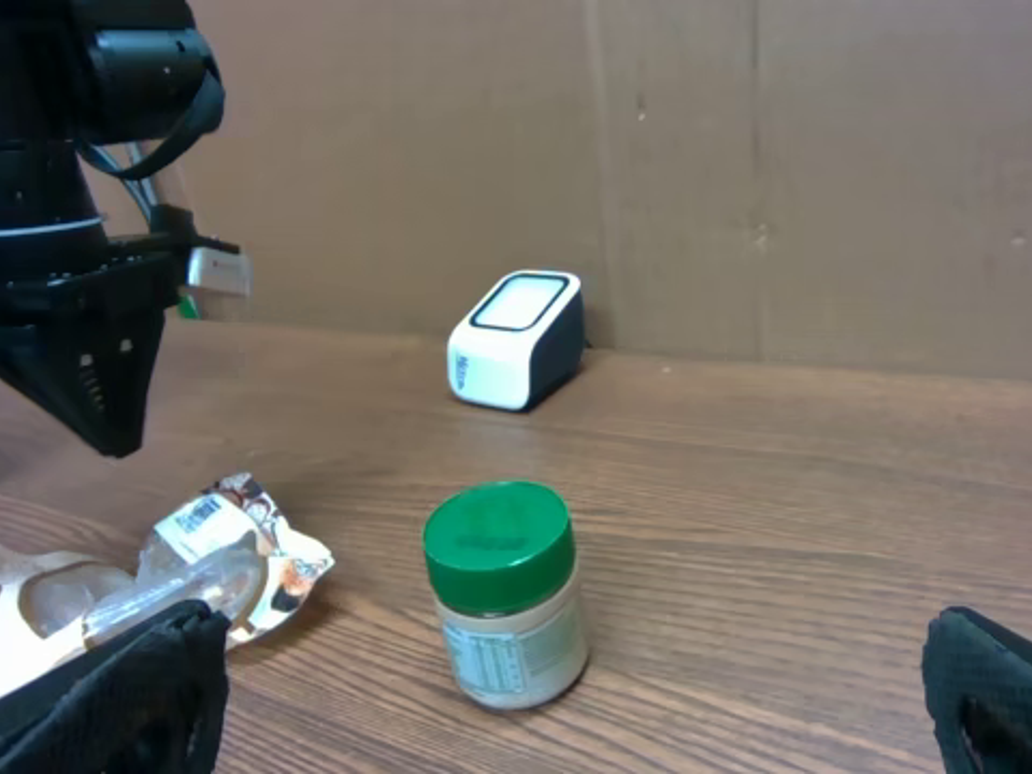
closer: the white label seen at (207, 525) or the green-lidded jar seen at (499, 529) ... the green-lidded jar
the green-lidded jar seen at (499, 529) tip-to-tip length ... 4 inches
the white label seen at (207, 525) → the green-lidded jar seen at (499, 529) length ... 8 inches
